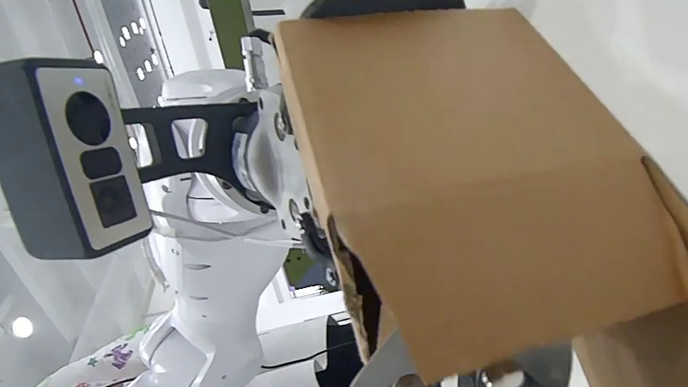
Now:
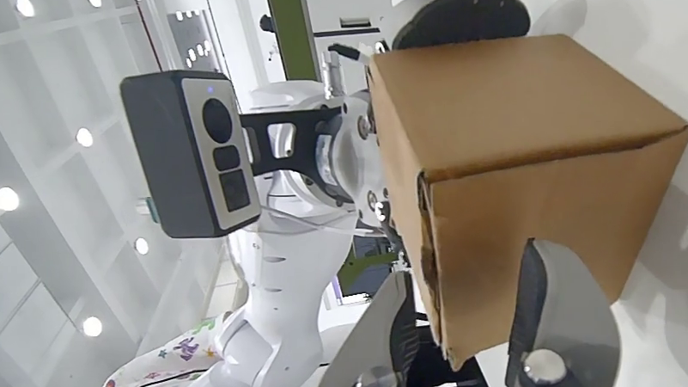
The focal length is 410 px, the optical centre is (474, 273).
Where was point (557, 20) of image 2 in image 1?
[504, 7]
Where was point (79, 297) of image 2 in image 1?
[6, 296]
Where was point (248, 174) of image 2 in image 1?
[134, 181]
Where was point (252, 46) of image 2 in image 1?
[192, 24]
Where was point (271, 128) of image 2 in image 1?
[179, 124]
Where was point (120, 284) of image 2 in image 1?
[50, 281]
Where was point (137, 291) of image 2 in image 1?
[69, 289]
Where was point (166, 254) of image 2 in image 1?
hidden
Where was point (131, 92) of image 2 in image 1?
out of view
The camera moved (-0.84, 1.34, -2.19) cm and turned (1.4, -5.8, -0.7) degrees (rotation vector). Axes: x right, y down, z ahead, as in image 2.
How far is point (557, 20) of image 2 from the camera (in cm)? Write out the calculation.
Match in image 1: (504, 7)
Lens distortion: too large to triangulate
Estimated depth ≈ 17.1 cm
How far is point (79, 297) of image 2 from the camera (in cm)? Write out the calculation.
Match in image 1: (6, 296)
Lens distortion: too large to triangulate
Estimated depth ≈ 455.3 cm
